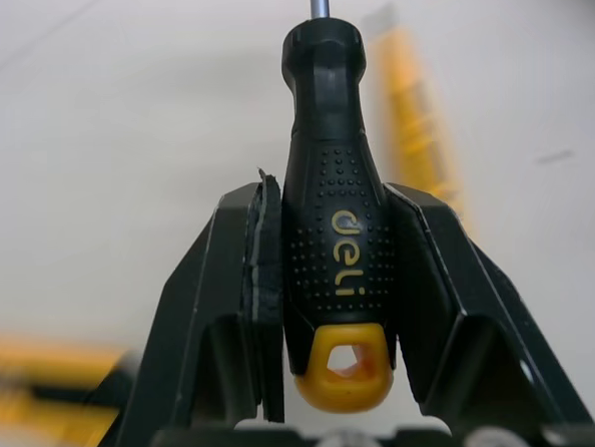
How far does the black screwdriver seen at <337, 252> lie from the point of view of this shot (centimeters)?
7.3 cm
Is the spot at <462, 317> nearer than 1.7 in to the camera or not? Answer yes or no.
No
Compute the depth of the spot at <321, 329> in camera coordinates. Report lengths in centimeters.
7.1 cm
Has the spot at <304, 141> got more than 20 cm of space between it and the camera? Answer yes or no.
No
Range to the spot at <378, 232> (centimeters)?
7.5 cm
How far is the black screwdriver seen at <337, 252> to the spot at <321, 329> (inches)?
0.6 in
